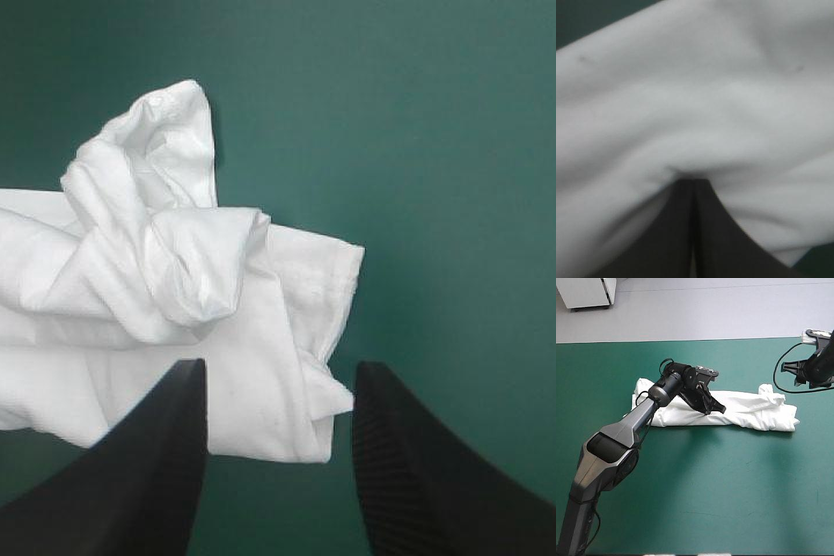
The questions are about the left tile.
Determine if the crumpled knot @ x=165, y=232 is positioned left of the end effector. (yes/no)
Yes

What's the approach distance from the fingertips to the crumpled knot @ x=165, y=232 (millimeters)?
125

